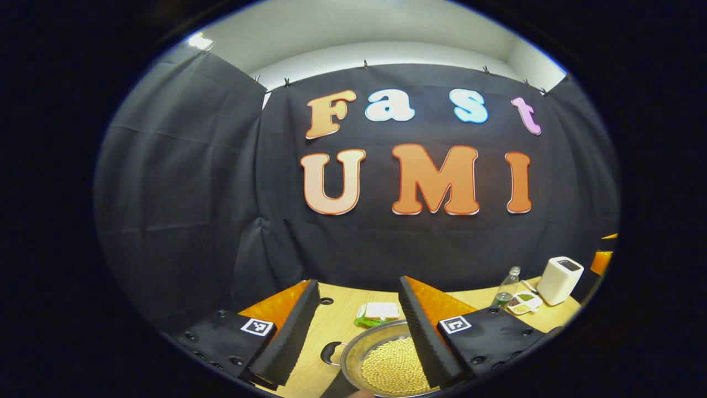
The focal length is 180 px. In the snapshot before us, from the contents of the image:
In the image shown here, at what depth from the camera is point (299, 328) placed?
0.079 metres

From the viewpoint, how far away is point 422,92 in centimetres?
61.4

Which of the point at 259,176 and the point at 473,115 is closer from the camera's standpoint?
the point at 473,115

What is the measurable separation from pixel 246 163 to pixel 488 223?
3.683ft

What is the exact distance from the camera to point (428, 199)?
24.36 inches

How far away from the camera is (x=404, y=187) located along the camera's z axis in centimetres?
64.5

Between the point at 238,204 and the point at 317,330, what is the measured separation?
25.59 inches

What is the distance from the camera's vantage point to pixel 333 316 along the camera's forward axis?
1.516 feet

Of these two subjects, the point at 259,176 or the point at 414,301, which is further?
the point at 259,176

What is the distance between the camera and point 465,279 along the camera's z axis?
1.868 ft

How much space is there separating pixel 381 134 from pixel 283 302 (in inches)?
28.01

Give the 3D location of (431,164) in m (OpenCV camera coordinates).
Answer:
(0.295, -0.150, 0.608)

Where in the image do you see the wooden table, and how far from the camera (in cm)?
(342, 315), 47.0 cm

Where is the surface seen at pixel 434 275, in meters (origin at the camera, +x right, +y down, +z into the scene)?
(0.340, 0.362, 0.623)

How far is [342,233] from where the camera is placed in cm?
74.0

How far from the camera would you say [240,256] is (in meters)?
0.623

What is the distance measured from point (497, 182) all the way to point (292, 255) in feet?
3.302

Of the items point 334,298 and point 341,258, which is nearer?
point 334,298

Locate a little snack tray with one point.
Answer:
(522, 303)
